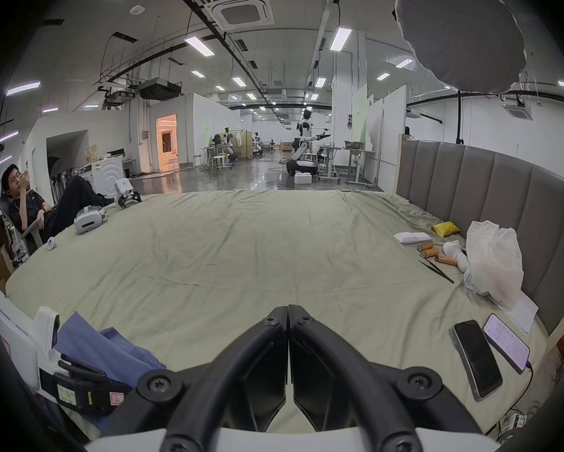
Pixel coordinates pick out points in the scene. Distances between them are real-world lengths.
The straight-line distance between point (411, 148) and point (414, 198) is 27.7 cm.
The straight-line distance between point (350, 102) and point (427, 165) is 546.4 cm.
The straight-line distance between point (255, 187) and point (311, 333) is 341.4 cm.
Of the two, point (289, 257) and point (411, 148), the farther is point (411, 148).
From the viewpoint of this photo, point (414, 198) is 79.9 cm away.
The camera sees point (311, 333) at a depth of 7.1 cm.
